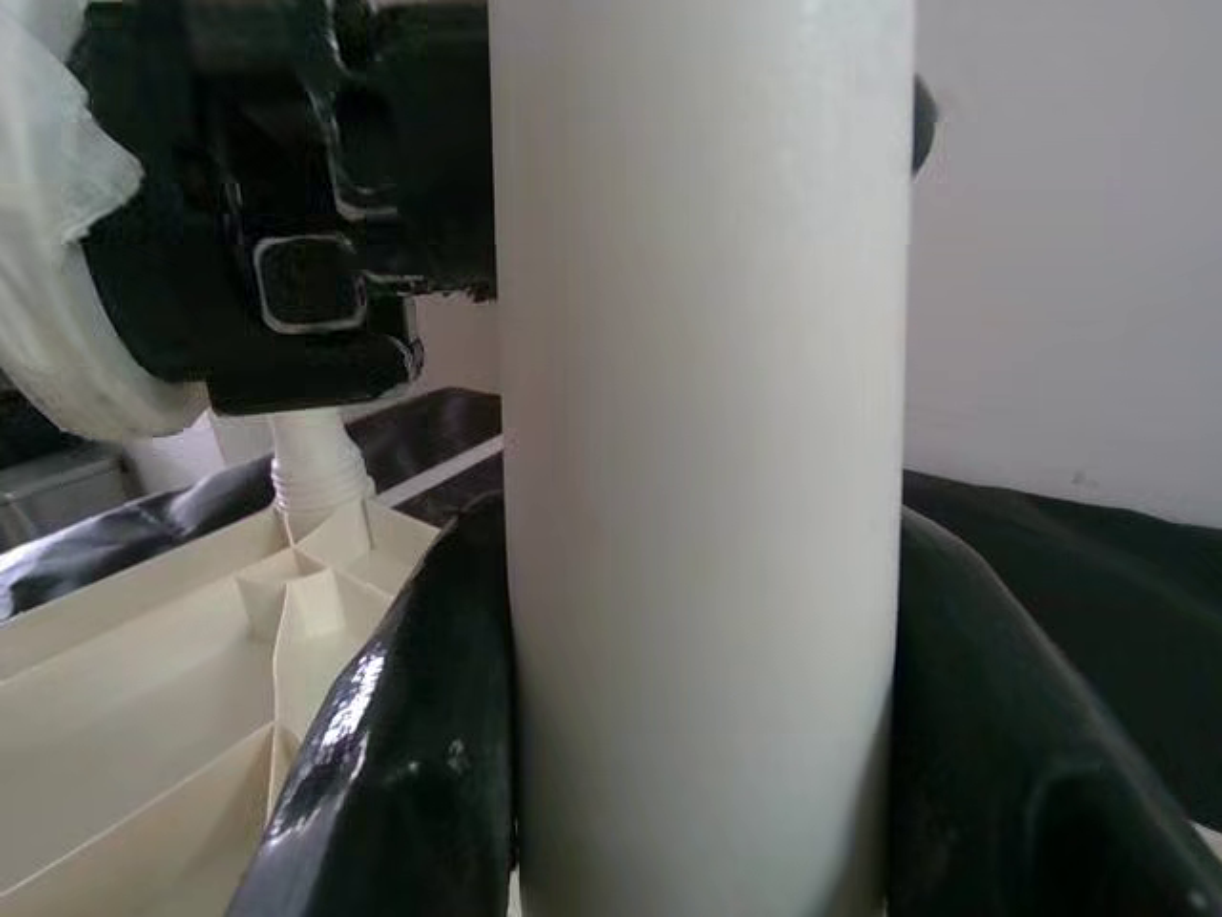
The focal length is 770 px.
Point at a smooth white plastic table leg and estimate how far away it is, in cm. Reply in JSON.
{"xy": [695, 461], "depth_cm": 5.7}
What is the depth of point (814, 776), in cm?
6.1
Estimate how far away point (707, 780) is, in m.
0.060
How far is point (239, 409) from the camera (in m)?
0.098
